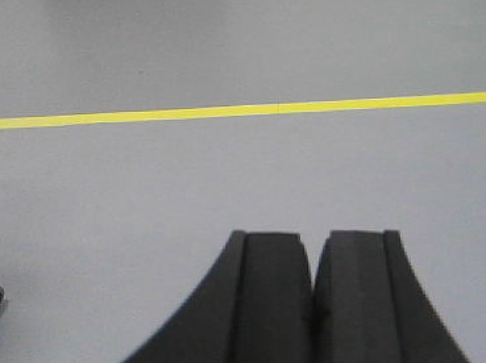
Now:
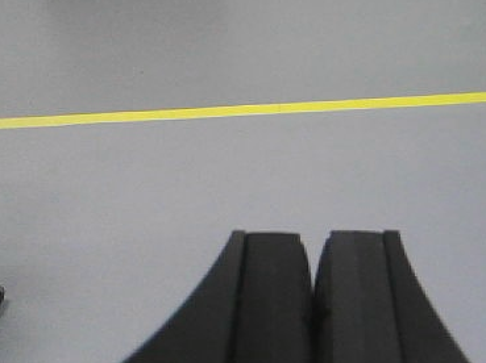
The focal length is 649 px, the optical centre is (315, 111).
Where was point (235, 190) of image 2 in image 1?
[234, 189]
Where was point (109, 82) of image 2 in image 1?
[109, 82]
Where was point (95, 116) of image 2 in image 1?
[94, 116]
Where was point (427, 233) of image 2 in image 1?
[426, 233]
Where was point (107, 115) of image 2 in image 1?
[106, 115]
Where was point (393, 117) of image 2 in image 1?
[392, 117]
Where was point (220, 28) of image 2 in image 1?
[219, 28]
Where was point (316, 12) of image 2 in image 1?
[315, 12]
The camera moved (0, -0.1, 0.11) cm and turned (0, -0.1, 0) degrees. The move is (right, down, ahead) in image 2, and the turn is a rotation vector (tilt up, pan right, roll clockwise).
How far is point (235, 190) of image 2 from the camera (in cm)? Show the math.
Same point in image 1: (234, 189)
Lens distortion: small
Corrected for the turn = (234, 189) rotated by (0, 0.1, 0) degrees = (235, 189)
Disparity in y = 189 - 190 = -1 px, too small to triangulate
Depth ≈ 157.1 cm
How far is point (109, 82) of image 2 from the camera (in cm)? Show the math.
Same point in image 1: (109, 82)
Lens distortion: small
Corrected for the turn = (109, 82) rotated by (0, 0.1, 0) degrees = (110, 82)
Disparity in x = 110 - 109 = 1 px, too small to triangulate
Depth ≈ 208.2 cm
